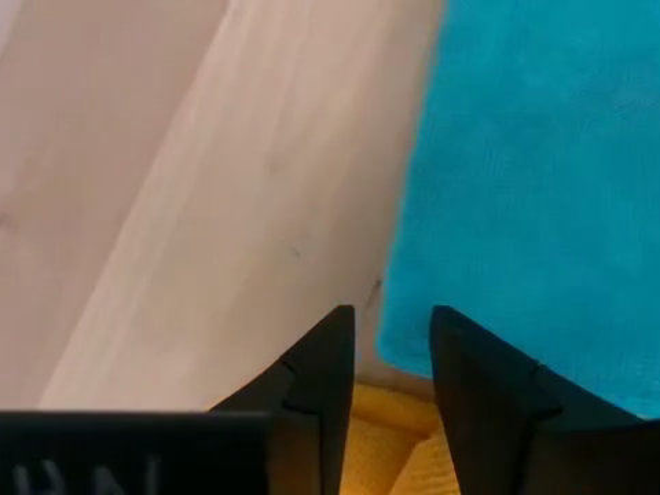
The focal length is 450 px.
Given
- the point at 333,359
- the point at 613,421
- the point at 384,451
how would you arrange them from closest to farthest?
the point at 613,421, the point at 333,359, the point at 384,451

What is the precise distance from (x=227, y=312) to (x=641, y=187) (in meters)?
0.122

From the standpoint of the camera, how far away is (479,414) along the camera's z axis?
7.3cm

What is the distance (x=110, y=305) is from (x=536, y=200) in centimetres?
12.5

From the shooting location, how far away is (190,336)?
5.22 inches

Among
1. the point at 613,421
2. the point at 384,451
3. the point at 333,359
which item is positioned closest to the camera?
the point at 613,421

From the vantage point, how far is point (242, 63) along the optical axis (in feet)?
0.405

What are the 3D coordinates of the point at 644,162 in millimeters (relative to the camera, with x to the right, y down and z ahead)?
(87, -23, 118)

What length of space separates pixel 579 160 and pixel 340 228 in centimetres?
7.0

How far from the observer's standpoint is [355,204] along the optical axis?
5.04 inches

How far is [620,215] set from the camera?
0.389ft

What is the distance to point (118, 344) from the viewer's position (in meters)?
0.133

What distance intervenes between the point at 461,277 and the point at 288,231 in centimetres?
5.1

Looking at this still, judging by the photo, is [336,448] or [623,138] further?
[623,138]

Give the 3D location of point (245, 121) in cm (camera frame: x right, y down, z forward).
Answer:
(-2.3, -3.5, 12.5)

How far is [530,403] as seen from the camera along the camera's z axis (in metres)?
0.059

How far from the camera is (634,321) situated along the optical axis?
0.117 metres

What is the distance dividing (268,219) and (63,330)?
68 millimetres

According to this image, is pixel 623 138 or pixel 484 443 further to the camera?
pixel 623 138

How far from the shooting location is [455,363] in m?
0.083

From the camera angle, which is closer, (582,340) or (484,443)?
(484,443)

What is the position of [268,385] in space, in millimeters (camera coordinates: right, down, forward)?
(-9, 20, 66)

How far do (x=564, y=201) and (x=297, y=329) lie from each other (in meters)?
0.084
